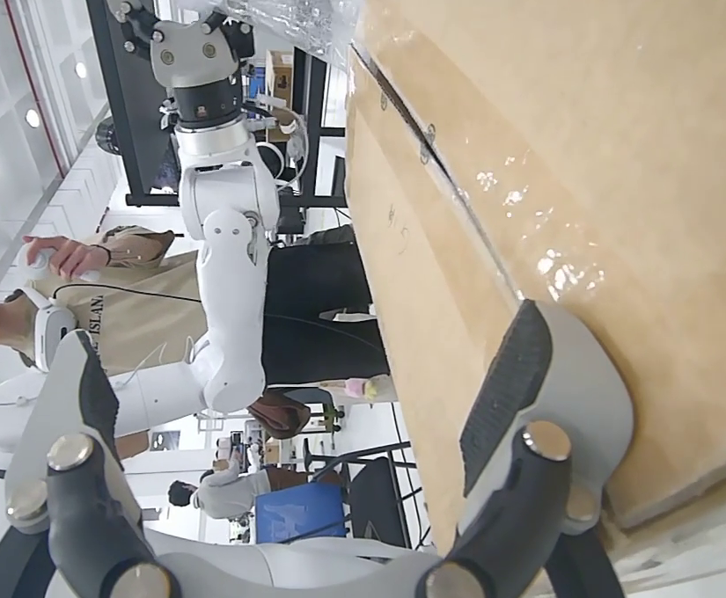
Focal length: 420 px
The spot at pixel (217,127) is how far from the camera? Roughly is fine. 39 centimeters.
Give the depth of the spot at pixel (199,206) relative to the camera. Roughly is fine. 43 centimeters.
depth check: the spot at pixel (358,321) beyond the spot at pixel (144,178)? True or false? True.
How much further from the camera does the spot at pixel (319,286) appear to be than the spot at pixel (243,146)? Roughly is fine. 58 centimeters.
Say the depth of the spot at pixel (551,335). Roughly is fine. 9 centimeters.
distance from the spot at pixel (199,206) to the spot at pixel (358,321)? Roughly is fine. 64 centimeters.
